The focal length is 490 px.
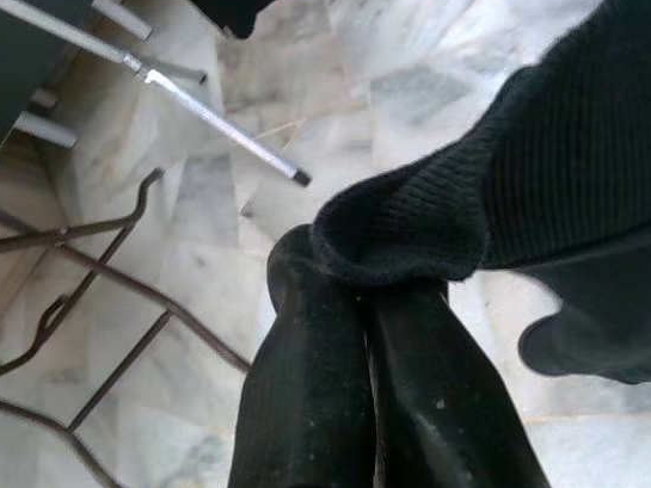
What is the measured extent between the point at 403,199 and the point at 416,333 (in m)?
0.022

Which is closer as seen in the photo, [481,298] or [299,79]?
[481,298]

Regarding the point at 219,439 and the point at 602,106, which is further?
the point at 219,439

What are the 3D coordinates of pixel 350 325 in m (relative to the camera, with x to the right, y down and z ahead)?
(0.003, 0.011, 0.067)

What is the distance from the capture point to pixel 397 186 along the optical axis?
0.076 m

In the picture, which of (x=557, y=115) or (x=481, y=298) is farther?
(x=481, y=298)

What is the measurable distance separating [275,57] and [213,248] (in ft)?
1.459

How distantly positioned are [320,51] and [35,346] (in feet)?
2.963

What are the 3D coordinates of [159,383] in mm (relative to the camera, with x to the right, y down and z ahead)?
(-359, 302, 1046)

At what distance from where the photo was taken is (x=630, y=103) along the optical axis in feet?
0.248

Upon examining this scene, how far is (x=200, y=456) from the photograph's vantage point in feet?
3.117

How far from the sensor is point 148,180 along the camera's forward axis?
1.116m

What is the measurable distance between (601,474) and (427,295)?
69.7cm

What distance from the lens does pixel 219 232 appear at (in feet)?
3.443

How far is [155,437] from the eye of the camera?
1.024 m

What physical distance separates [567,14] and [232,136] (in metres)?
0.594

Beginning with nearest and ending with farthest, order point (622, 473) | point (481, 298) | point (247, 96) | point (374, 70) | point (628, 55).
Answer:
point (628, 55)
point (622, 473)
point (481, 298)
point (374, 70)
point (247, 96)

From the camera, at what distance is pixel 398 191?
7.6 centimetres

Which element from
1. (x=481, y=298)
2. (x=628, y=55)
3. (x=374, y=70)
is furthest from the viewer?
(x=374, y=70)

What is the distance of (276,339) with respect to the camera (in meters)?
0.066

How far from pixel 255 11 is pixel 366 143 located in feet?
1.088

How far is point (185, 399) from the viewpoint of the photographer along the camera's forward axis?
3.269ft

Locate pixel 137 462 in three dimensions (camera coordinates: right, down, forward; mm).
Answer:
(-403, 470, 1039)
